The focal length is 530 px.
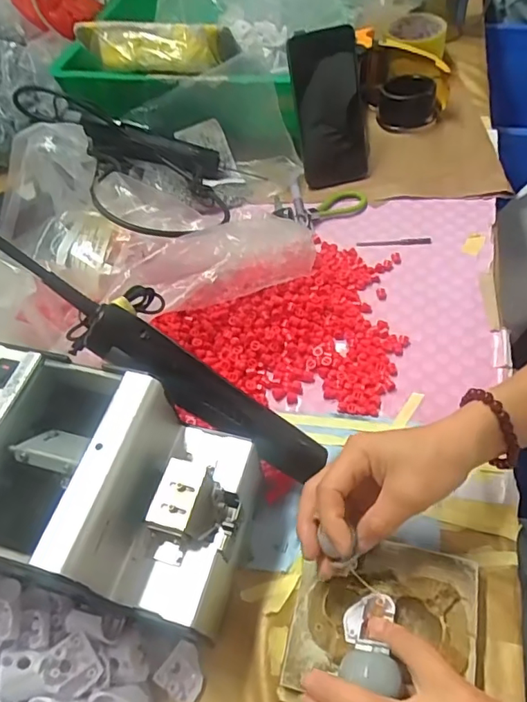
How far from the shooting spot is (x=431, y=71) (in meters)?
0.75

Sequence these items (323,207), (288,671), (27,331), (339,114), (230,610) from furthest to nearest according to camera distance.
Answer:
(339,114)
(323,207)
(27,331)
(230,610)
(288,671)

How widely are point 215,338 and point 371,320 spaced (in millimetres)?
157

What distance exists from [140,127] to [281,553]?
0.59 metres

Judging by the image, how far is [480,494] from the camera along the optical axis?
0.41m

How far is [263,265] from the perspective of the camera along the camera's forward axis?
52.3 centimetres

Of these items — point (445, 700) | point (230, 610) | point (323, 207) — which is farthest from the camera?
point (323, 207)

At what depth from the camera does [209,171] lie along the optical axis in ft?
2.31

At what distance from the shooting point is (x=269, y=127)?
27.38 inches

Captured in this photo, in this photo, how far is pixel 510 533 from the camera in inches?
15.48

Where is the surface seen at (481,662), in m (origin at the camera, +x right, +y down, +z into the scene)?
(0.144, 0.206, 0.350)

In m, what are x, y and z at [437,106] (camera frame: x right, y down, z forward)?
(0.244, -0.344, 0.744)

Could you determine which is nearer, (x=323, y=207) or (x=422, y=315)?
(x=422, y=315)

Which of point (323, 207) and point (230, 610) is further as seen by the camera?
point (323, 207)

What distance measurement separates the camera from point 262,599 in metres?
0.38

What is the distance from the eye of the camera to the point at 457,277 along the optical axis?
0.55 metres

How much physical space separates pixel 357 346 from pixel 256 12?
2.281 ft

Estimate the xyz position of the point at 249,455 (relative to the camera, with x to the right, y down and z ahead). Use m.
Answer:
(-0.010, 0.073, 0.368)

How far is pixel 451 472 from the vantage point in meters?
0.33

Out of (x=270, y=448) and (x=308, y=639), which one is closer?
(x=308, y=639)

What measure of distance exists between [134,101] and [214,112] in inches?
4.66

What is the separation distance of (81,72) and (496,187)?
0.57 meters

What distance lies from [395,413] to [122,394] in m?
0.24
